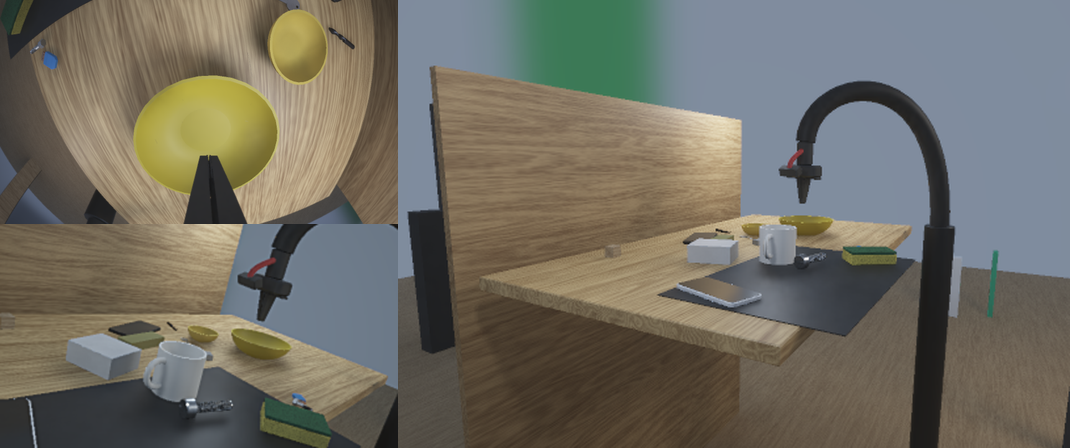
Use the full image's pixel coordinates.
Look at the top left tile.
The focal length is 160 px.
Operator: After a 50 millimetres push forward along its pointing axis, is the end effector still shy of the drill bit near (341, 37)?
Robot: Yes.
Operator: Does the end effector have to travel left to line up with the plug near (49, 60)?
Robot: Yes.
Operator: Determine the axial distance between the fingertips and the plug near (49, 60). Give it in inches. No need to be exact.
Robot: Close to 3 inches.
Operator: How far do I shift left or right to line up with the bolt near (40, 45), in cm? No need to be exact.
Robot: 24 centimetres left.
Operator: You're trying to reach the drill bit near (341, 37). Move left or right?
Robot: Right!
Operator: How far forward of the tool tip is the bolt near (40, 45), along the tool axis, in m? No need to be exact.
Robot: 0.08 metres from the fingertips.
